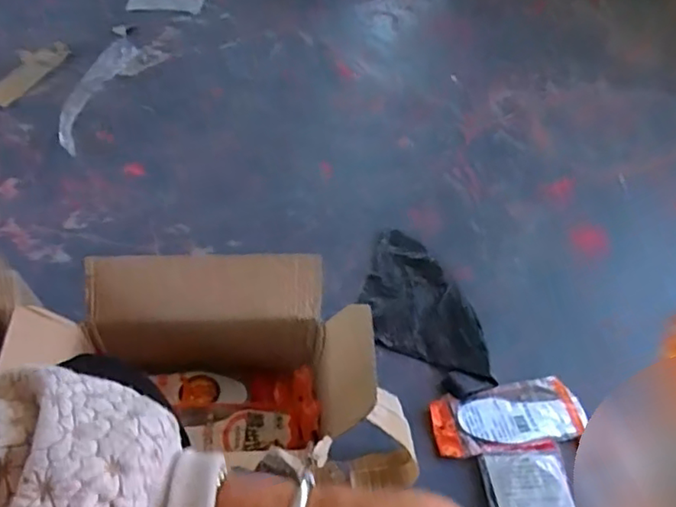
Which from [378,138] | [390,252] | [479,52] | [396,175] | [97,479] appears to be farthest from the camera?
[479,52]

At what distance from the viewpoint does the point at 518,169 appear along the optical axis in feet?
3.99

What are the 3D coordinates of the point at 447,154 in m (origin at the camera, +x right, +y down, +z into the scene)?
(0.227, -0.205, 1.246)

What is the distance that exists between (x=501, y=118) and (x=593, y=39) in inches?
18.16

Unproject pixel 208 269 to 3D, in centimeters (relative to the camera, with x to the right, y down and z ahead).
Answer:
(-15.0, 1.9, 68.2)

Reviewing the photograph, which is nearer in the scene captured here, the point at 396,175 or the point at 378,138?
the point at 396,175

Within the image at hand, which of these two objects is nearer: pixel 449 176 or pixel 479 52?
pixel 449 176

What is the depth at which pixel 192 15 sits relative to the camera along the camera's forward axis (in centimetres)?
148.7

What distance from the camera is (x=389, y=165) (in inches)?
48.30

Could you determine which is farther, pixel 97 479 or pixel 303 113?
pixel 303 113

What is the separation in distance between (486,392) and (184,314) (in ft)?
1.47

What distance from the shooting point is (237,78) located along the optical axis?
4.499 feet

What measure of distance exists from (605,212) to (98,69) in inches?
41.97

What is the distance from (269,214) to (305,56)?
1.788 ft

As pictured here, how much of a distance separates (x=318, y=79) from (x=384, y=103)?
0.17 meters

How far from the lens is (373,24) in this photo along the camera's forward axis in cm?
157.7

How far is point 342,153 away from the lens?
4.219 ft

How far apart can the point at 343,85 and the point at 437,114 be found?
23.4cm

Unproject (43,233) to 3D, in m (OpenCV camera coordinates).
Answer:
(-0.501, -0.035, 0.985)

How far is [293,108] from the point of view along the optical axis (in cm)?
133.7

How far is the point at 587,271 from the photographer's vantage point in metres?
1.04

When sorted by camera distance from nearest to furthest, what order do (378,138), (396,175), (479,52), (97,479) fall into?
(97,479) < (396,175) < (378,138) < (479,52)

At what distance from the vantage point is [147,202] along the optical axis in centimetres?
104.2
